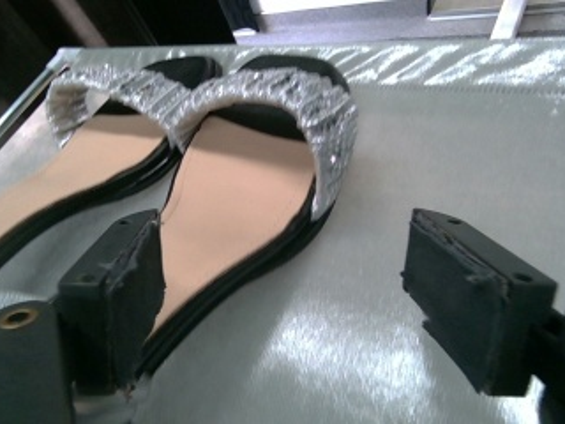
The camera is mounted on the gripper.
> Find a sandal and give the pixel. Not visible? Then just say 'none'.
(241, 207)
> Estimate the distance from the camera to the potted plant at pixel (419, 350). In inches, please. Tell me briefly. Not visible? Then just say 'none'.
none
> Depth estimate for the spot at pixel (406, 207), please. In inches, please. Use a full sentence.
The scene depth at the spot at pixel (406, 207) is 6.1 inches.
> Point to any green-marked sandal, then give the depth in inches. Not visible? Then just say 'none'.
none
